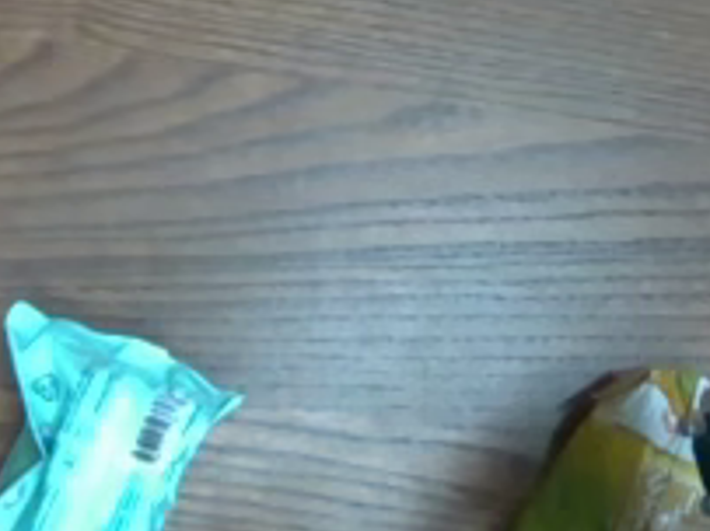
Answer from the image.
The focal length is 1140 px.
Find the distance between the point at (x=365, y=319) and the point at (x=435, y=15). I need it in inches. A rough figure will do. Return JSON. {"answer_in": 5}
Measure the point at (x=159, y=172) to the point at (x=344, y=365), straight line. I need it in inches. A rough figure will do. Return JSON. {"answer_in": 4}
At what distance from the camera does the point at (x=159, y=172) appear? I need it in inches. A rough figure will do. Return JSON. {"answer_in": 16}
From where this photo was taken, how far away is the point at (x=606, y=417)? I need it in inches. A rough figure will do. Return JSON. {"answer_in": 15}
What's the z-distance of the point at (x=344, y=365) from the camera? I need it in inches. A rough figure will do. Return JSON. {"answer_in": 16}
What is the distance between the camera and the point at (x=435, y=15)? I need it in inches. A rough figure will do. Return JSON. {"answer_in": 17}
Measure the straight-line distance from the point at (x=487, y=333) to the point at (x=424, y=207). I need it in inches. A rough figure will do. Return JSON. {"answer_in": 2}
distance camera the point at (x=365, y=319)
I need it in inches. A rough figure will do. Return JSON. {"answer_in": 16}
